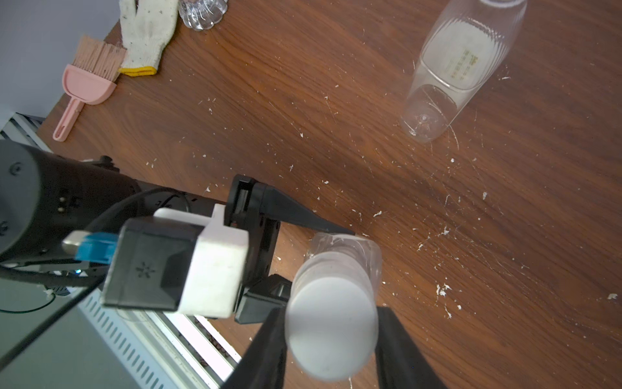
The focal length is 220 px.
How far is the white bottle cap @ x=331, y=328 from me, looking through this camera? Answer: approximately 8.4 centimeters
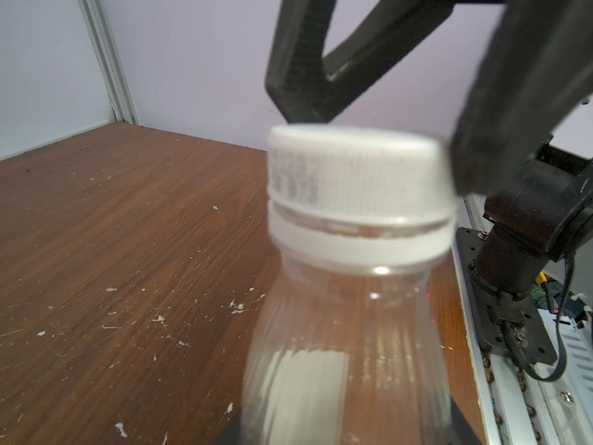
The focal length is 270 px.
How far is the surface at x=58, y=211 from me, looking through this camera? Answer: approximately 40.1 centimeters
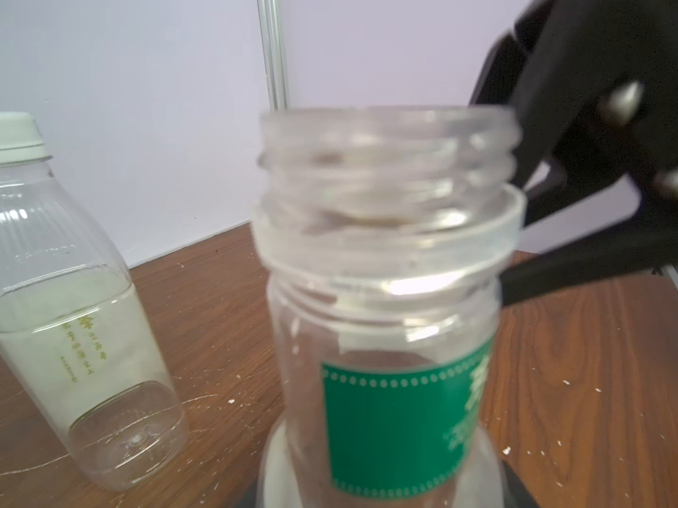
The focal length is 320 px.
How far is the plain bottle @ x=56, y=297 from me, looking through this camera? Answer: approximately 16.3 centimeters
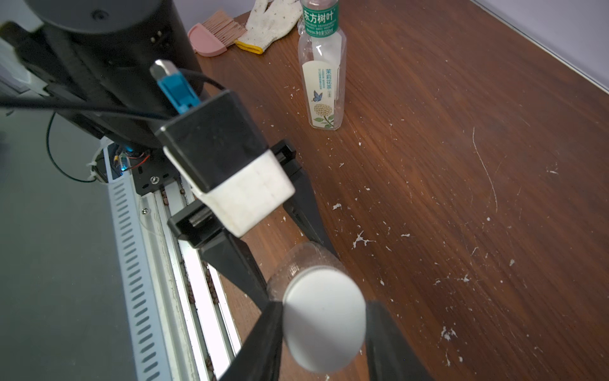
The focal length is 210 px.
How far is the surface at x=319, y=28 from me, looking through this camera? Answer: approximately 24.3 centimeters
